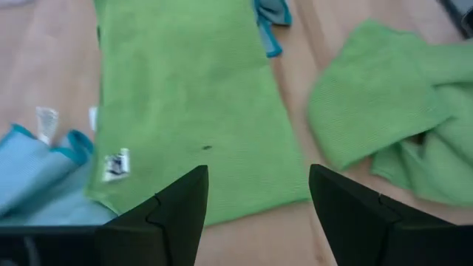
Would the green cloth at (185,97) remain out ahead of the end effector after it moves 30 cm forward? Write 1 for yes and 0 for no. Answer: 0
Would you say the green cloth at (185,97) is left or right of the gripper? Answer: left
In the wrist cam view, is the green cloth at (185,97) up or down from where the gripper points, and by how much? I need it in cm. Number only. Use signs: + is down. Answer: -0.6
